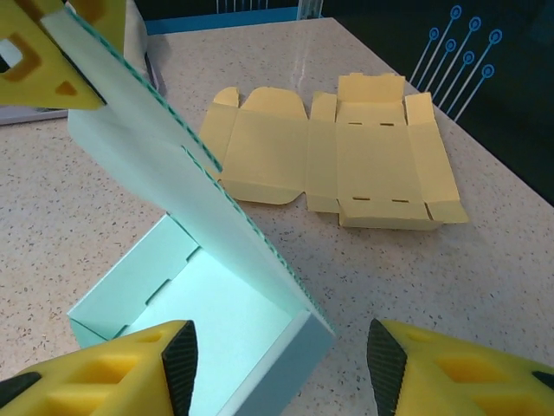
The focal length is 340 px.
<question>Robot self-check: advance 0.5 metres in gripper direction; still short of the box located at x=368, y=159?
a. Yes b. No</question>
<answer>b. No</answer>
<question>Which direction and how far sideways to align the fingertips with the box located at x=368, y=159?
a. 0.114 metres to the left b. 0.114 metres to the right</question>
<answer>b. 0.114 metres to the right</answer>
